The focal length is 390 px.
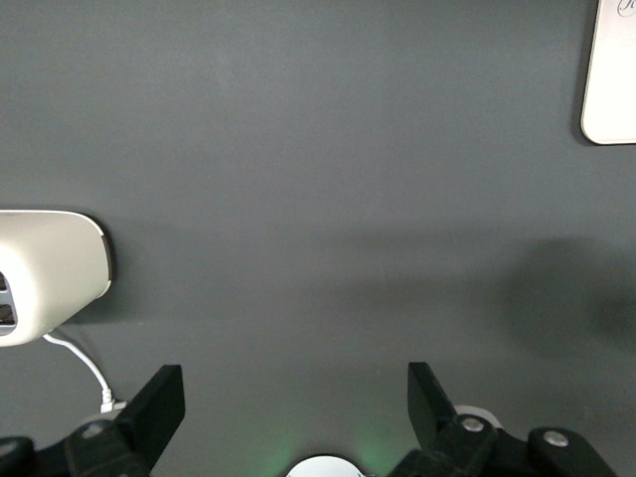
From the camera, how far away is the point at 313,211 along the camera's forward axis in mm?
555

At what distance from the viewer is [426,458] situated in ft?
0.283

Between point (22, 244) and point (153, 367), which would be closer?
point (22, 244)

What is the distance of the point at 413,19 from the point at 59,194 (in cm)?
54.1

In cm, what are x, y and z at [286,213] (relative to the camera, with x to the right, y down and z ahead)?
(-4.9, -4.3, 55.5)

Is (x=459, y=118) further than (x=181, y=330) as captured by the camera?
No

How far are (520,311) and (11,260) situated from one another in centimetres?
67.1

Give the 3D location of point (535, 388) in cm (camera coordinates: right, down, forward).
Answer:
(35.6, 24.2, 63.5)

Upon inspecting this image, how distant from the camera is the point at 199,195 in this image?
1.796 ft

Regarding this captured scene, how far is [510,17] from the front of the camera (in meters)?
0.488

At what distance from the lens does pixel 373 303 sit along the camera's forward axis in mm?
594

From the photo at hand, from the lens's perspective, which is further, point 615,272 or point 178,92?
point 615,272

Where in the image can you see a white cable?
[79, 358]

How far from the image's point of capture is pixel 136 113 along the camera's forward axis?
1.697ft

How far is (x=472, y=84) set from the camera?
20.07 inches

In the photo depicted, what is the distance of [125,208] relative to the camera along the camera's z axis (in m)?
0.552

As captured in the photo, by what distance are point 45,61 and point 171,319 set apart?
0.392m

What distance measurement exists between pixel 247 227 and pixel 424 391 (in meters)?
0.462
